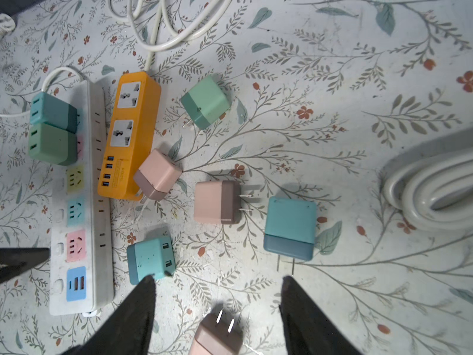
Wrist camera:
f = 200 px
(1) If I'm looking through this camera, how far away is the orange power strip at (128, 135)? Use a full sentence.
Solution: The distance from the camera to the orange power strip at (128, 135) is 25.5 centimetres.
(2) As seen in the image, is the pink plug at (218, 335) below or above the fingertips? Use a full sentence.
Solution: The pink plug at (218, 335) appears below the fingertips in the image.
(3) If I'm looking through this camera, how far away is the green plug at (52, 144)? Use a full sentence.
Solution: The distance from the camera to the green plug at (52, 144) is 25.6 centimetres.
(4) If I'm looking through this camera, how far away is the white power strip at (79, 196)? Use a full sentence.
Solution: The distance from the camera to the white power strip at (79, 196) is 26.8 centimetres.
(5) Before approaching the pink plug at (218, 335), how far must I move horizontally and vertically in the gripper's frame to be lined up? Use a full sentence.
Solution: Move the gripper 0.2 centimetres to the left and 11.6 centimetres down.
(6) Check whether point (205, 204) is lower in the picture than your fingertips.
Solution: No.
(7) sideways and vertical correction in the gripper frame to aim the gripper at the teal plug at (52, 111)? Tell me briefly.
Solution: It's 22.5 centimetres to the left and 3.8 centimetres up.
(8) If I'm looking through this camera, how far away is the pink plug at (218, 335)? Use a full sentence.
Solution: The distance from the camera to the pink plug at (218, 335) is 18.2 centimetres.
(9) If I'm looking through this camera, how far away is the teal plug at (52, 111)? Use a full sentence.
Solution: The distance from the camera to the teal plug at (52, 111) is 26.6 centimetres.
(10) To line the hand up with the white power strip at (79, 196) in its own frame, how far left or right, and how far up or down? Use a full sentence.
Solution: The gripper should go 18.9 centimetres to the left and 5.7 centimetres down.
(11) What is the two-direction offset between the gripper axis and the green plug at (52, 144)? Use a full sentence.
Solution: The horizontal and vertical correction to target the green plug at (52, 144) is 21.6 centimetres to the left and 0.6 centimetres up.
